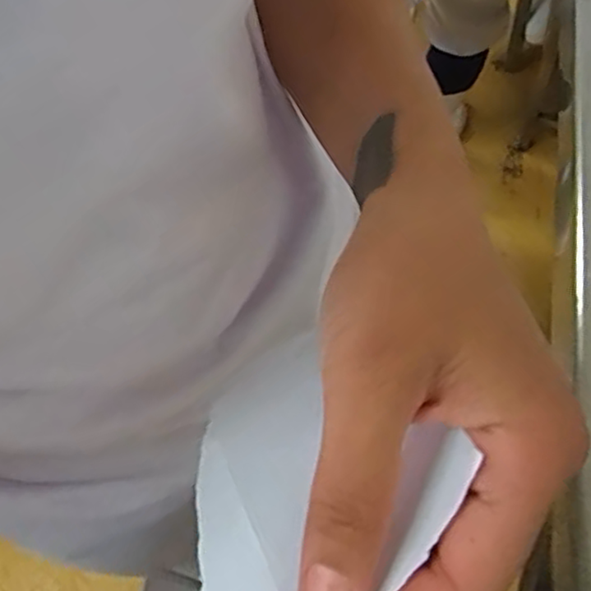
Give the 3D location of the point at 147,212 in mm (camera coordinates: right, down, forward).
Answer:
(-52, -30, 218)

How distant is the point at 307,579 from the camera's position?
0.593 ft

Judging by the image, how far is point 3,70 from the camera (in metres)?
0.143

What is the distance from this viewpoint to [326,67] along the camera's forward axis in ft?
0.813

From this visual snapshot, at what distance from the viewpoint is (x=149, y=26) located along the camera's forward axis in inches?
6.15

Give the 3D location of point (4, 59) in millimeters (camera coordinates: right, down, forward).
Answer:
(-70, -57, 142)

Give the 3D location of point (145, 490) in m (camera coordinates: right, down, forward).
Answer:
(-0.084, 0.104, 0.376)

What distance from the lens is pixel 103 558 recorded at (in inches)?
18.61

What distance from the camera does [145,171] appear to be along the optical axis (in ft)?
0.654

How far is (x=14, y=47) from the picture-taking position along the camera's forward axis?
0.141 m

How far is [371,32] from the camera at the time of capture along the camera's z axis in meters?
0.236

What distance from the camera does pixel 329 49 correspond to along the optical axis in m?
0.248
